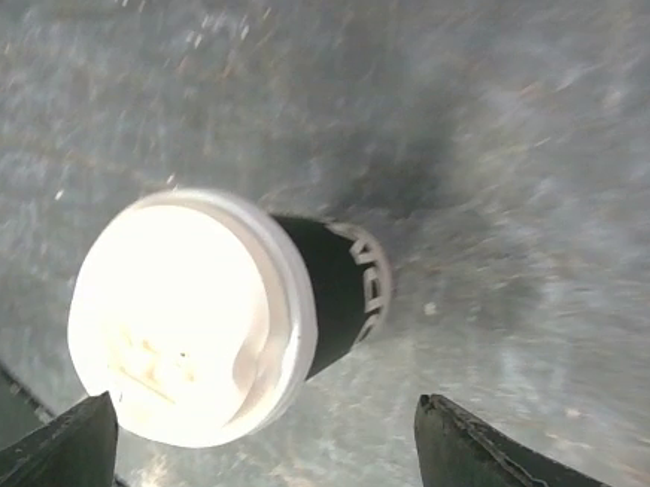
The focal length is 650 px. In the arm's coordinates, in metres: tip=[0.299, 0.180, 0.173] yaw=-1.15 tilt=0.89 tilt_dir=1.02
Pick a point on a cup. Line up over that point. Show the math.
Cup: at (228, 295)
Spot straight below the gripper: (477, 319)
Gap right in the picture ~ -0.041 m
Gap up in the picture ~ 0.018 m
Picture right, in the arm's axes = (cos(yaw), sin(yaw)) = (cos(-1.15), sin(-1.15)) = (0.408, -0.913)
Picture up, in the arm's axes = (-sin(yaw), cos(yaw)) = (0.913, 0.408)
Move = gap right * picture right + gap up * picture up = -0.041 * (0.408, -0.913) + 0.018 * (0.913, 0.408) = (0.000, 0.045) m
Goal = tip + move = (0.299, 0.180) + (0.000, 0.045) = (0.299, 0.225) m
Distance to move = sqrt(0.000**2 + 0.045**2) = 0.045 m
Lined up to begin with (within 0.02 m)? 0.045 >= 0.02, so no
